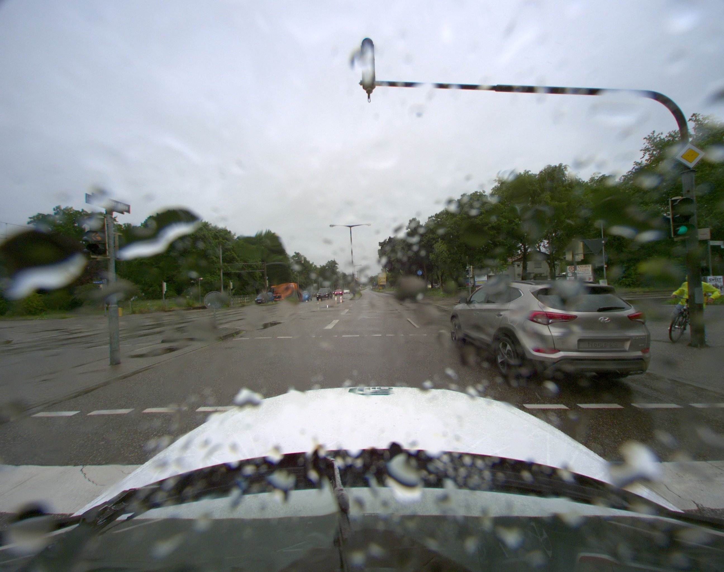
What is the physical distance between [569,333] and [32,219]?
81290 millimetres

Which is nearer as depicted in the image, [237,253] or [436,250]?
[436,250]

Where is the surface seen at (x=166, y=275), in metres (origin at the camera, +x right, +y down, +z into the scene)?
(-33.77, -1.48, 45.68)

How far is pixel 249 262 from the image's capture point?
66.0m

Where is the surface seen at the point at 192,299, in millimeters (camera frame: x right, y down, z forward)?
(-25547, 2252, 39727)

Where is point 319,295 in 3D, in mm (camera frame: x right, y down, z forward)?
(-7236, 1663, 41435)

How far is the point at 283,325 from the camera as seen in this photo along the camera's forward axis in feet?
37.0

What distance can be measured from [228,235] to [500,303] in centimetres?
6584

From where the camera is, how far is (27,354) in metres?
3.89

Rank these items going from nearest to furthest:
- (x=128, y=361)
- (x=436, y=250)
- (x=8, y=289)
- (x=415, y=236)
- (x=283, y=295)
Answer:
(x=8, y=289), (x=128, y=361), (x=436, y=250), (x=415, y=236), (x=283, y=295)

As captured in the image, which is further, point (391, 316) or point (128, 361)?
point (391, 316)

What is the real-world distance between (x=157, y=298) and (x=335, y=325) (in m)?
66.4

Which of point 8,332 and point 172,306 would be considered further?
point 172,306

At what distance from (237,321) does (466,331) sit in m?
12.1

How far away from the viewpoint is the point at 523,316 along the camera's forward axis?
4060 millimetres

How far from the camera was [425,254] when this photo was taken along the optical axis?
40847mm

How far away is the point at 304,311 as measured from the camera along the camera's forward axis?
18643 millimetres

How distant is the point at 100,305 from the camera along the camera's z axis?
3342 centimetres

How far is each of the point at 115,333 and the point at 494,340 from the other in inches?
314

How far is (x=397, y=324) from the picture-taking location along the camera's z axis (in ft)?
34.8

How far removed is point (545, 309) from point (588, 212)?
44003 mm

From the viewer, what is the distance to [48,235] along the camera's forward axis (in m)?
51.4

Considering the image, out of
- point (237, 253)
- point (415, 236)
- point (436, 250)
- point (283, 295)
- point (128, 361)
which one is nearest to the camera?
point (128, 361)
